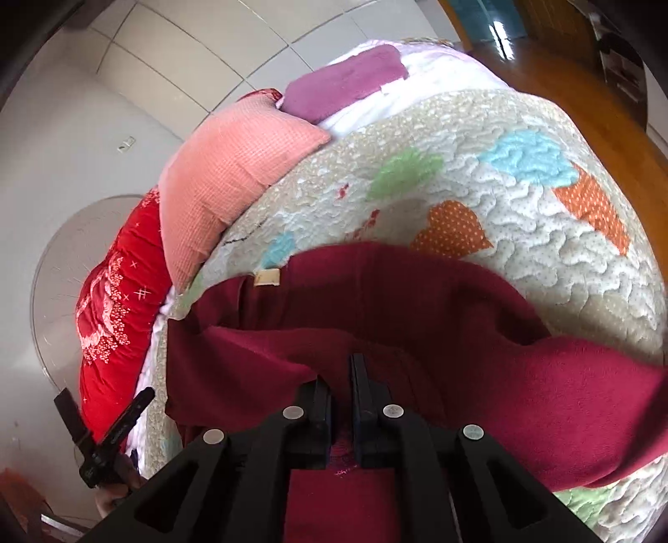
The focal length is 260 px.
estimated 3D distance, the point at 481,242 to the point at 175,261 - 48.3 centimeters.
the point at 175,261 depth (from camera) - 41.8 centimeters.
distance camera to the point at 413,117 - 27.4 centimeters.
the point at 183,209 camera distance - 37.7 centimeters.
